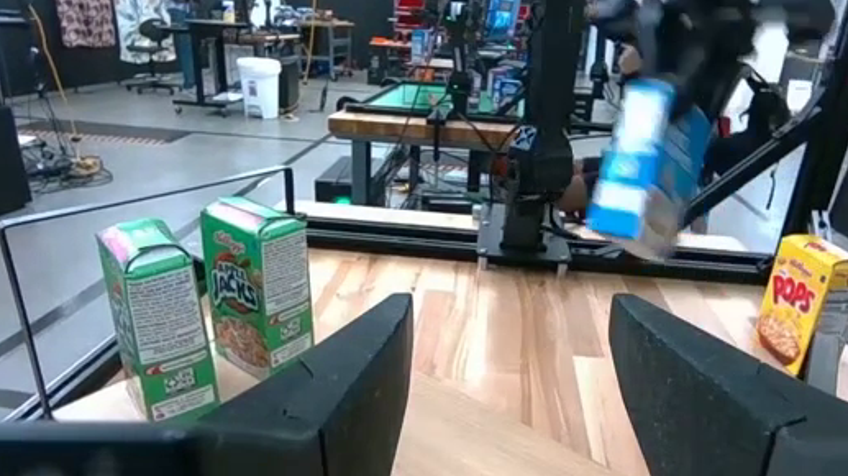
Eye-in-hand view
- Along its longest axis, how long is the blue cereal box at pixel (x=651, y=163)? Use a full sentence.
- Judging from the image, the blue cereal box at pixel (x=651, y=163) is about 4.6 inches long.
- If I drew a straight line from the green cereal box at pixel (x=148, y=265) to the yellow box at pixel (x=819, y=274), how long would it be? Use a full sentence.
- The green cereal box at pixel (x=148, y=265) and the yellow box at pixel (x=819, y=274) are 21.8 inches apart.
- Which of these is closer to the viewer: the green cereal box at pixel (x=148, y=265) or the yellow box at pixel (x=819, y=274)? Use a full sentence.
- In this photo, of the green cereal box at pixel (x=148, y=265) and the yellow box at pixel (x=819, y=274), the one closer to the camera is the green cereal box.
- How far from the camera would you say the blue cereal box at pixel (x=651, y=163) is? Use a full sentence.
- From where the picture was taken, the blue cereal box at pixel (x=651, y=163) is about 15.2 inches away.
